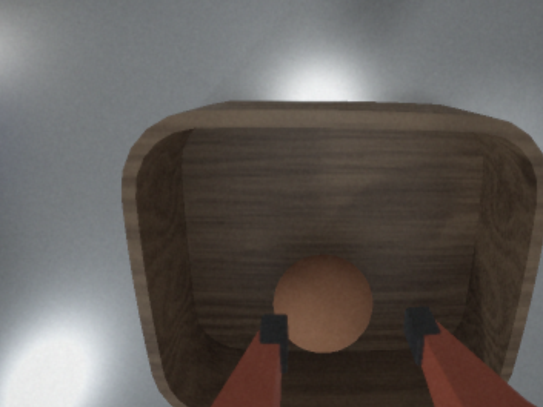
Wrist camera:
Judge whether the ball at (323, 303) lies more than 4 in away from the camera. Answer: Yes
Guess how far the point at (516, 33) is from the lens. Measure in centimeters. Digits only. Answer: 15.2
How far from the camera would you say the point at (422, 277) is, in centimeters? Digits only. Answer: 18.4
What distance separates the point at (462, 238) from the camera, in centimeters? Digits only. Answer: 17.7
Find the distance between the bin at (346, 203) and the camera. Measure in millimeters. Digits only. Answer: 178
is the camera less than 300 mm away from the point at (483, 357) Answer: Yes
